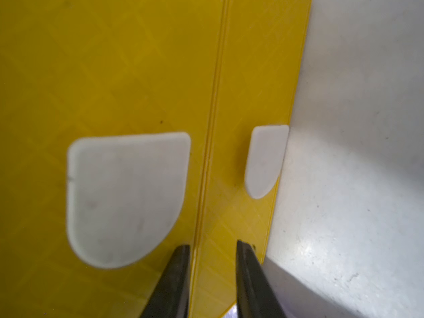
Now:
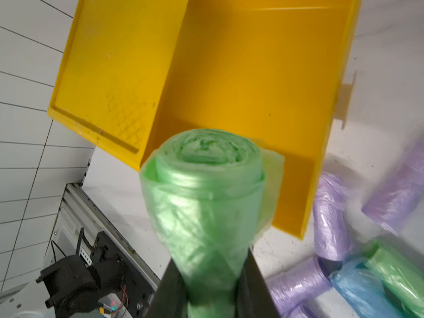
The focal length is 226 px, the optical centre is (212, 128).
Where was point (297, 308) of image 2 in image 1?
out of view
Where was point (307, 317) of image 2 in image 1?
out of view
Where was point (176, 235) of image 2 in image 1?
moved
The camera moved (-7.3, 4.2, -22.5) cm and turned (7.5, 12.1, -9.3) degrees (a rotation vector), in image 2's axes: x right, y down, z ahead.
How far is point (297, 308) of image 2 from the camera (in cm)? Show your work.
Match in image 1: out of view, so can't triangulate
Depth by eye ≈ 29.5 cm
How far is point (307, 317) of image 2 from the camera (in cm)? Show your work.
Match in image 1: out of view, so can't triangulate
Depth by eye ≈ 28.8 cm
